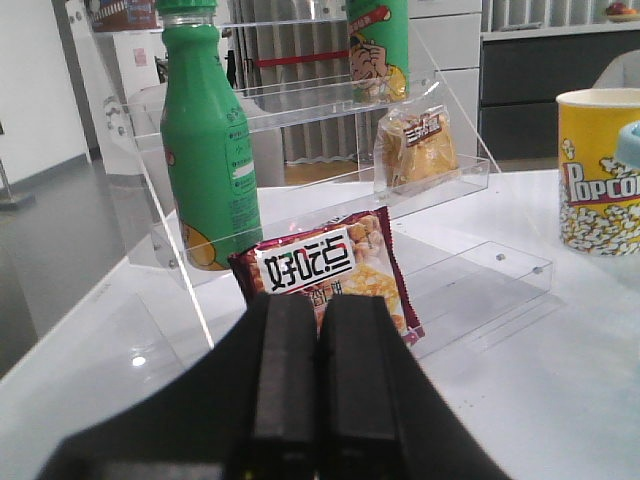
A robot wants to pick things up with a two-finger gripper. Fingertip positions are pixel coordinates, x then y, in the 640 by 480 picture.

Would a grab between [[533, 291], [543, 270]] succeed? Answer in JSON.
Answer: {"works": true}

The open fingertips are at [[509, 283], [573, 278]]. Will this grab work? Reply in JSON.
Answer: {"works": true}

